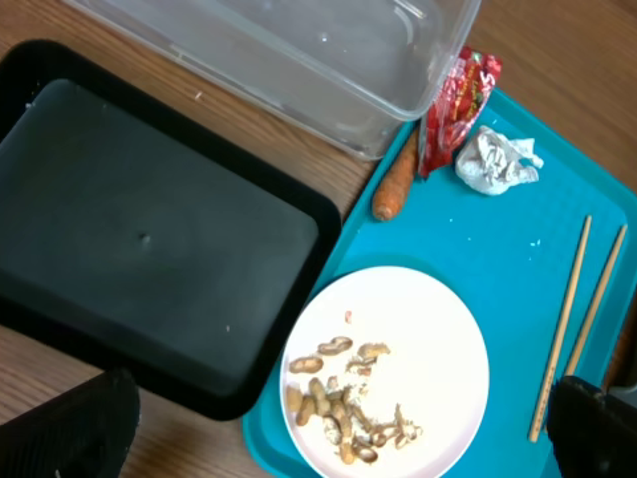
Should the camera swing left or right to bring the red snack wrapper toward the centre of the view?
Right

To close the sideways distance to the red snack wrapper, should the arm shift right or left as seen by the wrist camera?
Right

